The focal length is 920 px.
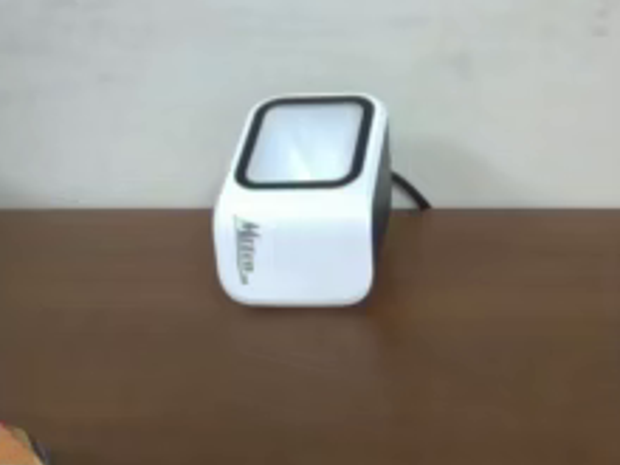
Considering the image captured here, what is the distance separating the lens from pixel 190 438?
16.77 inches

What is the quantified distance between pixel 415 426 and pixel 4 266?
0.341 metres

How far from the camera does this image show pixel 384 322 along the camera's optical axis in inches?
19.76

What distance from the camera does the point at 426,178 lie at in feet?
2.087

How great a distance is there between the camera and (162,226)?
664 mm

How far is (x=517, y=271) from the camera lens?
54.0cm

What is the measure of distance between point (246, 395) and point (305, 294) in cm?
8.5

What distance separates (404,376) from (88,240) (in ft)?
0.965

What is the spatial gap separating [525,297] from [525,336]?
1.72 inches

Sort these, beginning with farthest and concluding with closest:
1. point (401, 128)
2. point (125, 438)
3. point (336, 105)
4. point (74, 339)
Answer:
point (401, 128) → point (336, 105) → point (74, 339) → point (125, 438)

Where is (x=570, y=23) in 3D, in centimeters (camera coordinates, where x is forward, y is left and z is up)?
(56.8, -16.3, 12.9)

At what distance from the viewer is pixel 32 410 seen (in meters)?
0.464

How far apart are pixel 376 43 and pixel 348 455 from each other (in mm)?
305

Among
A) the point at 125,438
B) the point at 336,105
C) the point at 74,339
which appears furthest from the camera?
the point at 336,105

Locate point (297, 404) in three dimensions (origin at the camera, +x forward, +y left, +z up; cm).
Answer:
(43.9, 0.5, -8.3)

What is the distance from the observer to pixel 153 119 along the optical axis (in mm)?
673

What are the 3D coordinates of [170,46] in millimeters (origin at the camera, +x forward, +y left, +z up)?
(646, 92, 124)

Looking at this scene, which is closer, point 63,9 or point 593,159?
point 593,159

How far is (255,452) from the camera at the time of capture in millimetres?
410

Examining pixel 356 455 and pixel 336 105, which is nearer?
pixel 356 455

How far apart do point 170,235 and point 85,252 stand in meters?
0.057

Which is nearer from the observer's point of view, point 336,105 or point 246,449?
point 246,449

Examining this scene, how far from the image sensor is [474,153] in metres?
0.619
